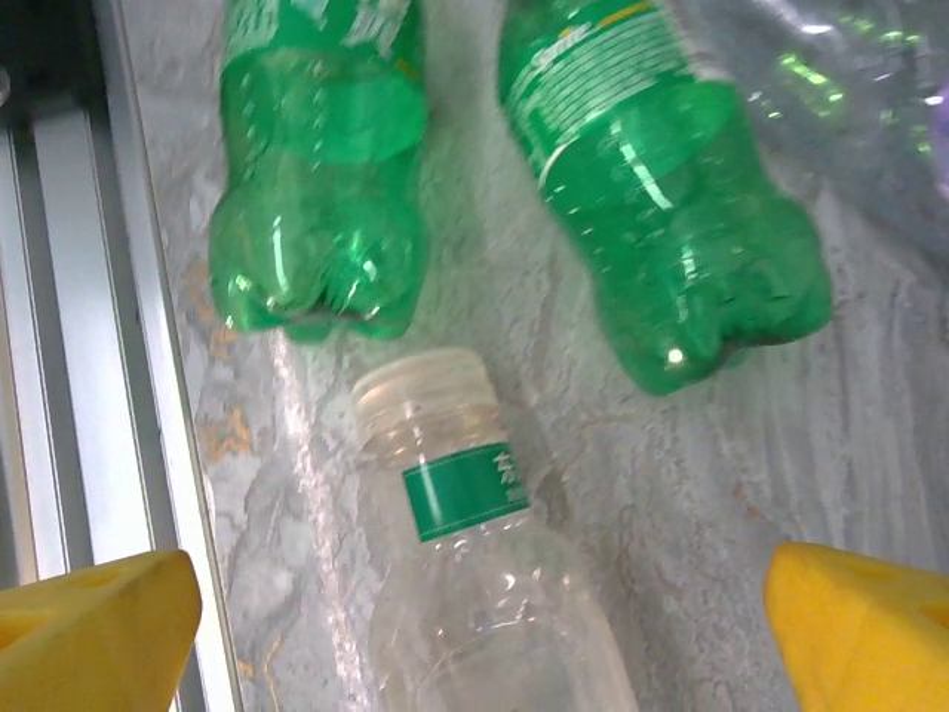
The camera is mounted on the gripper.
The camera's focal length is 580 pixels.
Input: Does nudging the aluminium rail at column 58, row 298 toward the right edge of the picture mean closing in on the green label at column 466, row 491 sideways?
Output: yes
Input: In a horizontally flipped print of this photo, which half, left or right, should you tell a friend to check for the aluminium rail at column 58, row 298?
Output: right
